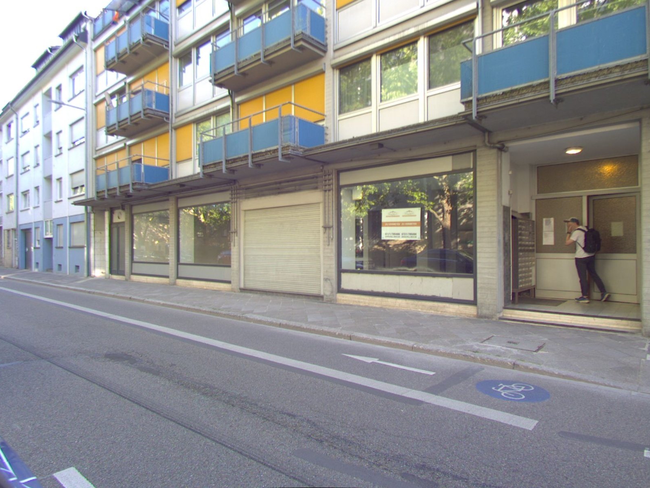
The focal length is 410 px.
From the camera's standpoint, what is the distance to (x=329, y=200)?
10526mm

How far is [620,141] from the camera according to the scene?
7.83 metres

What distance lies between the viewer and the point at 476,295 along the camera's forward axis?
8172 millimetres

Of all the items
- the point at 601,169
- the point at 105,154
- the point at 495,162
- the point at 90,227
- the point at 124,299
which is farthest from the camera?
the point at 90,227

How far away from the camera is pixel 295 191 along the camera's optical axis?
1146 centimetres

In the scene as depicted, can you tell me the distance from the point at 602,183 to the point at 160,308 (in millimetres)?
11326

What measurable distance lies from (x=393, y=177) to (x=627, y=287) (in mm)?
5374

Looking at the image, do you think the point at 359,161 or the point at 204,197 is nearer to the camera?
the point at 359,161

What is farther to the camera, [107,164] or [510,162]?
[107,164]

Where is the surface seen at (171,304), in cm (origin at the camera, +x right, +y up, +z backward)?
(-431, -166, -1130)

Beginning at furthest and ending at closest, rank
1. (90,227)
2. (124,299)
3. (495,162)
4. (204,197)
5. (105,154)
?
(90,227) → (105,154) → (204,197) → (124,299) → (495,162)

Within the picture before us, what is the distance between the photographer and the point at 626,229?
8694 millimetres

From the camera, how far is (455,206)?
16.0m

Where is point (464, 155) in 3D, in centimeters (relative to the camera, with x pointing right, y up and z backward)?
(285, 176, -834)

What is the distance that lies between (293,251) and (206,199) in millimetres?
4674

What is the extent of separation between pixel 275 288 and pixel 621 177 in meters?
8.78

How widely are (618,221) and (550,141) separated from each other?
266cm

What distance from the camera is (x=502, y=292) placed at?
7873 millimetres

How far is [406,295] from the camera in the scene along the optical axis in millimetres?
9236

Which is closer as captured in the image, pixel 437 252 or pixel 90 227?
pixel 437 252

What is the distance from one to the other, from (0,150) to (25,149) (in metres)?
9.72

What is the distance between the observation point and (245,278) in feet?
42.3

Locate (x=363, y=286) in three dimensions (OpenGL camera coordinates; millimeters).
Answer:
(930, -1012, -9947)
